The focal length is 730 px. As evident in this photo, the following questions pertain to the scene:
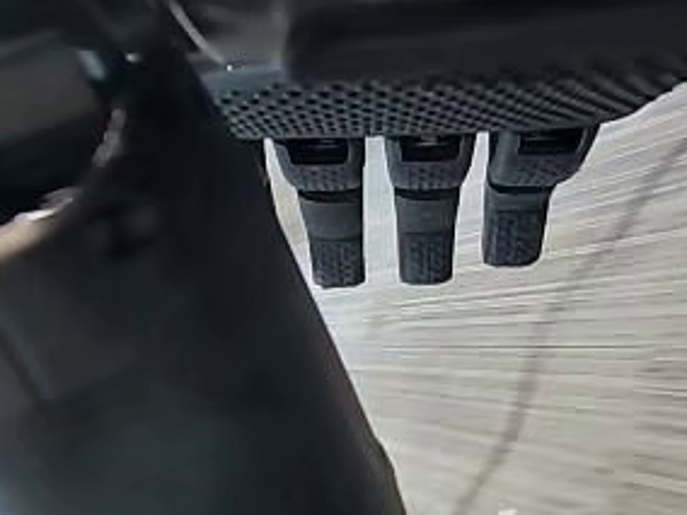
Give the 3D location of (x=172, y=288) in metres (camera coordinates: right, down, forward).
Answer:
(-0.012, 0.002, 0.053)

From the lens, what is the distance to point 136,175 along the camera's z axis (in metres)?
0.05

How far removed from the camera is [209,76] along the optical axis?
0.199 ft

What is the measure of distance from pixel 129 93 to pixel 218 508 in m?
0.03

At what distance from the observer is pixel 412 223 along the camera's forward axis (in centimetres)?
15.9

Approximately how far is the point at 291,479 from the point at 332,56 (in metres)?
0.03

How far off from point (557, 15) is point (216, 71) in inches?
1.03

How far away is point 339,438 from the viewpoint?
61 millimetres

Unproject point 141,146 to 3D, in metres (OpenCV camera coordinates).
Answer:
(-0.014, -0.008, 0.053)

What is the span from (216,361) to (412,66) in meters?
0.03

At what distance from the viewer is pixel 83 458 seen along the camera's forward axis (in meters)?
0.05

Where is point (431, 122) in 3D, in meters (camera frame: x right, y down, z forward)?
(0.010, -0.016, 0.090)

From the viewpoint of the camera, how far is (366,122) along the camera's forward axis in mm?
88

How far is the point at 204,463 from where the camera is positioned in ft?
0.18

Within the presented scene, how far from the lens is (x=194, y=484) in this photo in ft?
0.18

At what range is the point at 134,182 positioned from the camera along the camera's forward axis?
52mm
